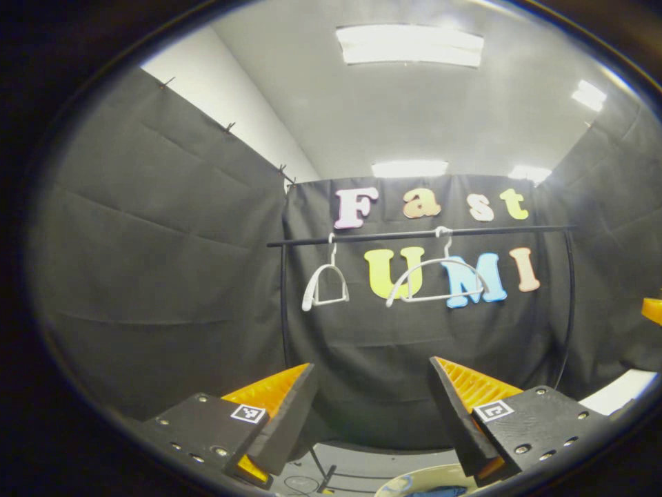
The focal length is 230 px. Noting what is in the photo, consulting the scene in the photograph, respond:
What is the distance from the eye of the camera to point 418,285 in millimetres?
1104

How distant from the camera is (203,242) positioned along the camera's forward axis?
35.84 inches

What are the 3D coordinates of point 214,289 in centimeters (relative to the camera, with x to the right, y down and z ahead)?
(-55.1, 21.0, 91.1)

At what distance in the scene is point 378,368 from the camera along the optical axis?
0.892m

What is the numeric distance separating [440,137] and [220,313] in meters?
2.969

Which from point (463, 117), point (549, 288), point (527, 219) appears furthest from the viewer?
point (463, 117)

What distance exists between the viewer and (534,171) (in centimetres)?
211.3

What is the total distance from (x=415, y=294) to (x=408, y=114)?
2252mm

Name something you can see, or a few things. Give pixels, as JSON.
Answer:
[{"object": "black rail", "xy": [420, 234]}, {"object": "hamper", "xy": [406, 476]}]

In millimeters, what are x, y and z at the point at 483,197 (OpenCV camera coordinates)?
(1080, -426, 1268)

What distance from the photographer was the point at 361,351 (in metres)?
0.956

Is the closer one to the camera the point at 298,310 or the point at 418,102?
the point at 298,310

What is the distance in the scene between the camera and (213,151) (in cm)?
99.2

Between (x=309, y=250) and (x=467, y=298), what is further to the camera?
(x=309, y=250)

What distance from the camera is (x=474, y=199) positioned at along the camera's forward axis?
50.52 inches

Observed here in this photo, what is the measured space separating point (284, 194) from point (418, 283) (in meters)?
1.180

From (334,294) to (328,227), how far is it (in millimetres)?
484

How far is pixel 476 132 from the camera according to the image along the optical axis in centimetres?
191.3
